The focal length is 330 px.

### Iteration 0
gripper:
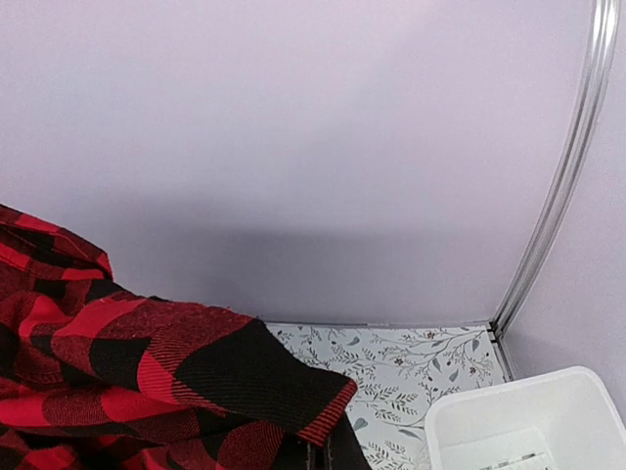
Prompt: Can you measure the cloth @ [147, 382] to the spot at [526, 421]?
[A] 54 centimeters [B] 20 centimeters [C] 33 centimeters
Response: [A] 54 centimeters

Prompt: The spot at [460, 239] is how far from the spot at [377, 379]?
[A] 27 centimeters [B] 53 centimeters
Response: [A] 27 centimeters

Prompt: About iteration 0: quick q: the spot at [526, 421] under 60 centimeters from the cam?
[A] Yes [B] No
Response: [A] Yes

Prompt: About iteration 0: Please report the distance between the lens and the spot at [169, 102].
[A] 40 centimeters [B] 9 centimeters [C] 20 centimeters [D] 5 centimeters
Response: [A] 40 centimeters


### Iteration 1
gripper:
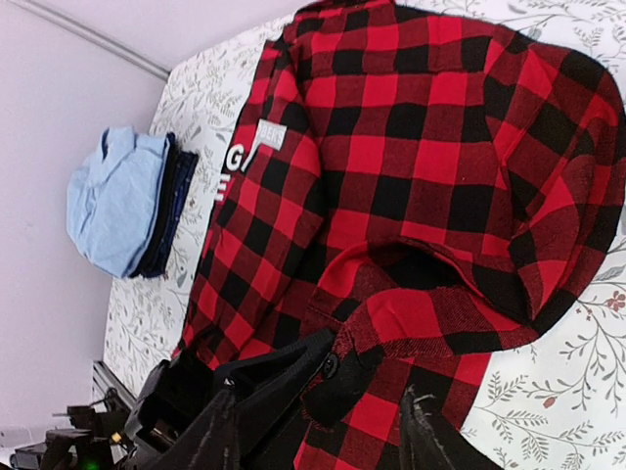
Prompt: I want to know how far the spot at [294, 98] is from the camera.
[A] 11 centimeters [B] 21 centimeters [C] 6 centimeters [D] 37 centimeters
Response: [D] 37 centimeters

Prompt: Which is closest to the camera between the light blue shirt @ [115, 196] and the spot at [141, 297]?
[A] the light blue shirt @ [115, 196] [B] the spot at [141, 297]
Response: [A] the light blue shirt @ [115, 196]

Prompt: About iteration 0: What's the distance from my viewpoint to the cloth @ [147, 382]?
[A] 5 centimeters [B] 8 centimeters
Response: [B] 8 centimeters


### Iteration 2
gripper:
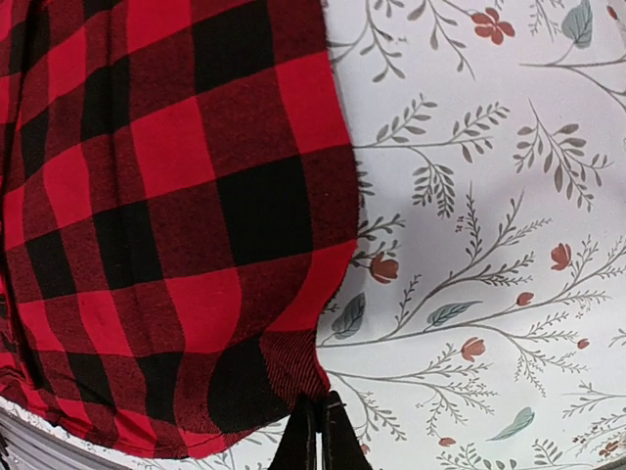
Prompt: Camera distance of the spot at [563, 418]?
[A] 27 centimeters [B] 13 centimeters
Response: [B] 13 centimeters

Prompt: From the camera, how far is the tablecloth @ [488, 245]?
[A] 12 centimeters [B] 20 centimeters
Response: [A] 12 centimeters

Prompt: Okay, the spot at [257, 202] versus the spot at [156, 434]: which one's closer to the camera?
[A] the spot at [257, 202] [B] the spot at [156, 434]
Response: [A] the spot at [257, 202]

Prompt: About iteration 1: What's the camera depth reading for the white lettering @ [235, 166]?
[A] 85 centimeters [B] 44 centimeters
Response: [B] 44 centimeters

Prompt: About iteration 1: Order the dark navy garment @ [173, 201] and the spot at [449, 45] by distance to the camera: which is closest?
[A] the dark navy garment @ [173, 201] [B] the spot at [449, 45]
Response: [B] the spot at [449, 45]


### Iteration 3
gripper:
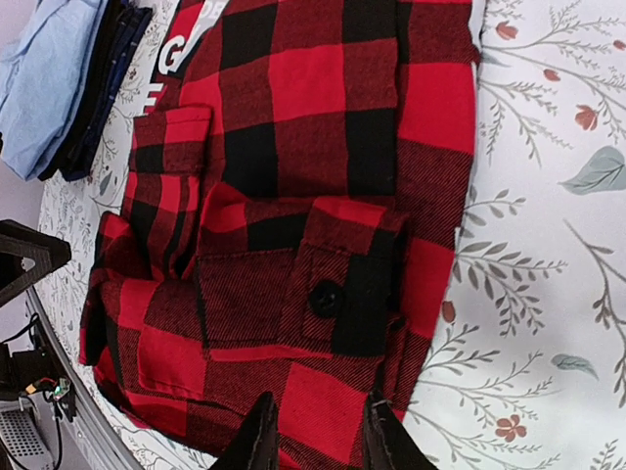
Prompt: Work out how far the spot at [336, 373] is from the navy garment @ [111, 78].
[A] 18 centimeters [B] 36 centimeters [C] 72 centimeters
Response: [B] 36 centimeters

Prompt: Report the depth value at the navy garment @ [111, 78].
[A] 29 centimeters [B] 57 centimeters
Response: [A] 29 centimeters

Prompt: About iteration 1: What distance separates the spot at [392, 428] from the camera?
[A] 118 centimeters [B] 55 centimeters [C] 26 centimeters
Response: [C] 26 centimeters


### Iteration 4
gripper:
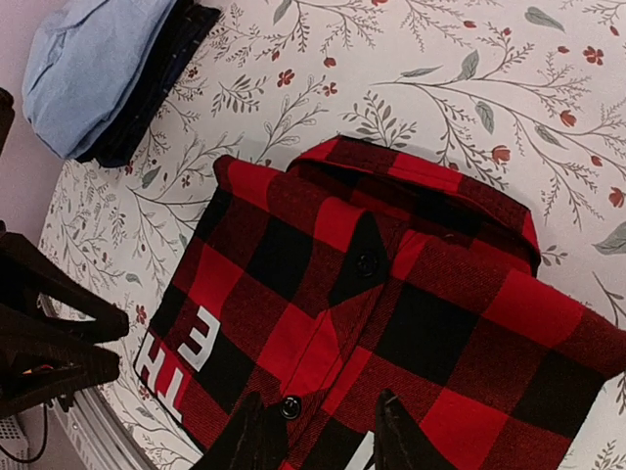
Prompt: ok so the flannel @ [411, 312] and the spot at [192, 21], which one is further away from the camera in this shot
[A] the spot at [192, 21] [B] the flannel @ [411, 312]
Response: [A] the spot at [192, 21]

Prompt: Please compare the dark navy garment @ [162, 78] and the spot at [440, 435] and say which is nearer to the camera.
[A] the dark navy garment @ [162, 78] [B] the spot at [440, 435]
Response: [B] the spot at [440, 435]

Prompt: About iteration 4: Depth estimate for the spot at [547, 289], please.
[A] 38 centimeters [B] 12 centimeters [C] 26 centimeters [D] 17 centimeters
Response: [B] 12 centimeters

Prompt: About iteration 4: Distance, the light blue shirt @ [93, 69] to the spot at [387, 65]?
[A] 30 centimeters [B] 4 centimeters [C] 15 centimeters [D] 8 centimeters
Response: [A] 30 centimeters

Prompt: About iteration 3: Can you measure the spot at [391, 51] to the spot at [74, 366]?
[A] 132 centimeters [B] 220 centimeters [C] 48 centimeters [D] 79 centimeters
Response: [C] 48 centimeters

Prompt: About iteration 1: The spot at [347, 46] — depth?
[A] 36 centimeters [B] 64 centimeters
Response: [A] 36 centimeters

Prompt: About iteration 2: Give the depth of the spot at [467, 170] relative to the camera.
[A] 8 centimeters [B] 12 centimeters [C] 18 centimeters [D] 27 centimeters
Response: [B] 12 centimeters

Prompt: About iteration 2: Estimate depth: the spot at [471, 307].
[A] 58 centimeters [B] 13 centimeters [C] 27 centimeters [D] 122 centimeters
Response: [B] 13 centimeters

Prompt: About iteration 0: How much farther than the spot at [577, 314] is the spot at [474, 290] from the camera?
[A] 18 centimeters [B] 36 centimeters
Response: [A] 18 centimeters

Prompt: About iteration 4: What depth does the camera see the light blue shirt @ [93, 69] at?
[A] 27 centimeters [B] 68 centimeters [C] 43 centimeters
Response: [A] 27 centimeters

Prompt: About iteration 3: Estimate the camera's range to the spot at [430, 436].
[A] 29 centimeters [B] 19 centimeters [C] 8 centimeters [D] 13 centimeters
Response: [D] 13 centimeters

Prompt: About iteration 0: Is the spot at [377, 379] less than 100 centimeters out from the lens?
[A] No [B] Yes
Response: [B] Yes

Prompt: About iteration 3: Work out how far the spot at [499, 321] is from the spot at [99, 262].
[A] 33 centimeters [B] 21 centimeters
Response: [B] 21 centimeters

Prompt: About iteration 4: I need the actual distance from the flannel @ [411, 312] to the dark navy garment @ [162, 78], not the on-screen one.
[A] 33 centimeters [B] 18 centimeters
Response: [A] 33 centimeters

